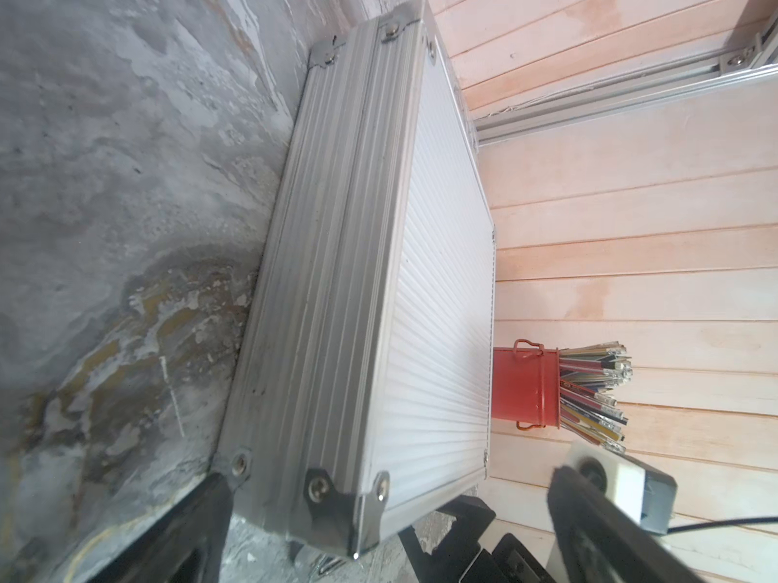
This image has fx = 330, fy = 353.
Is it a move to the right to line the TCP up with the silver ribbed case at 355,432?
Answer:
no
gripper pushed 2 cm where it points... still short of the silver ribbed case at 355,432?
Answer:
no
